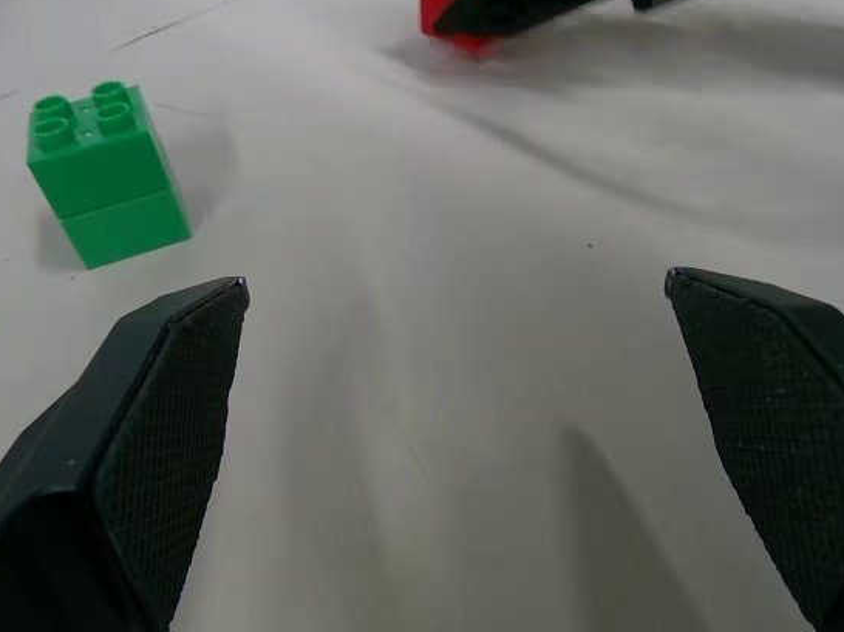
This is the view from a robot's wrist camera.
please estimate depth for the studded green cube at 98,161 15.9 cm
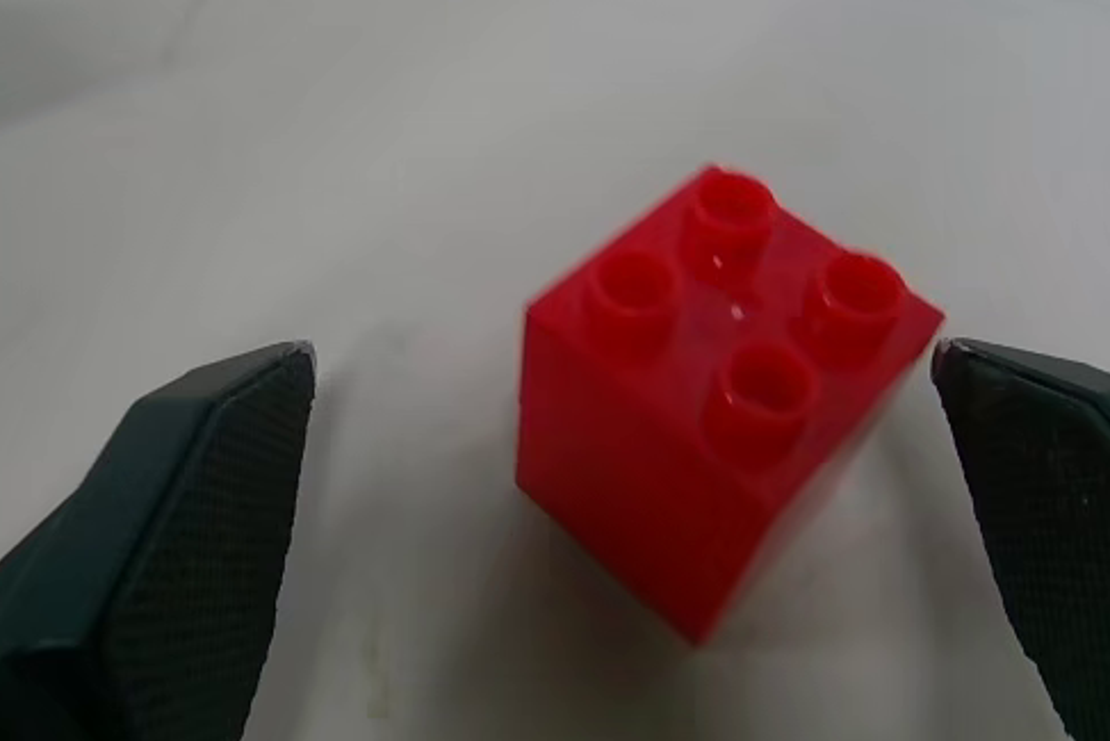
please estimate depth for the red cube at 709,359 8.4 cm
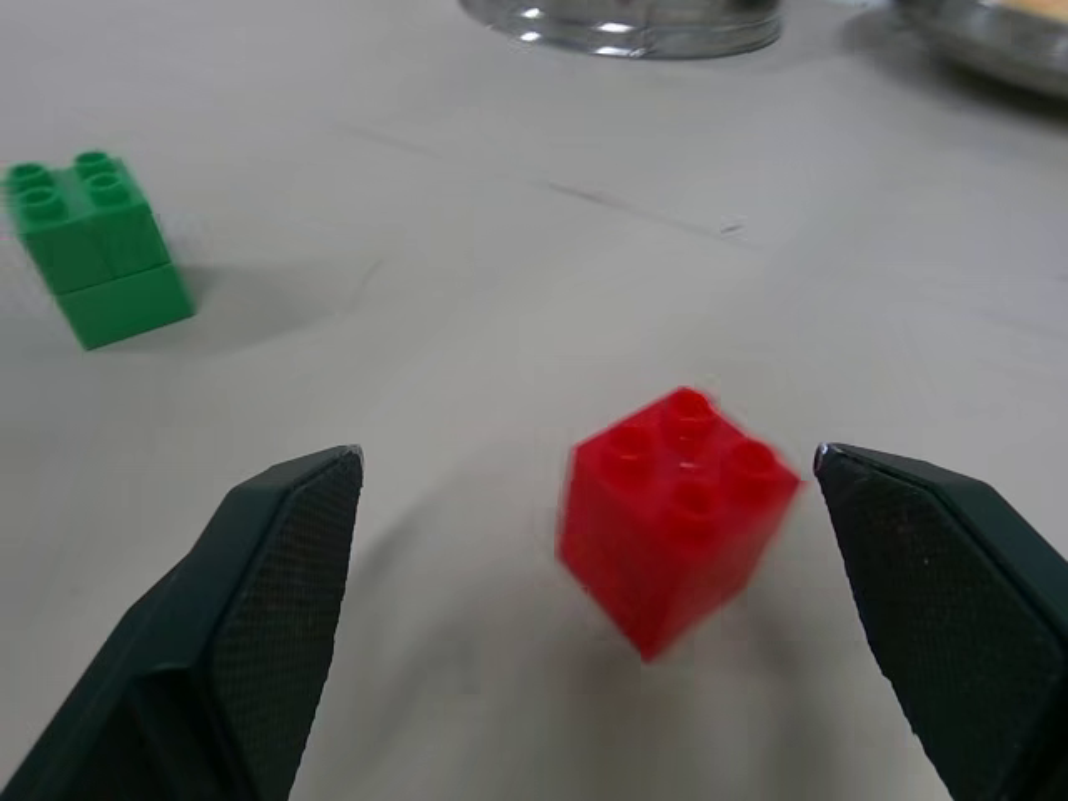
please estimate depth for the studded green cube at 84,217 15.7 cm
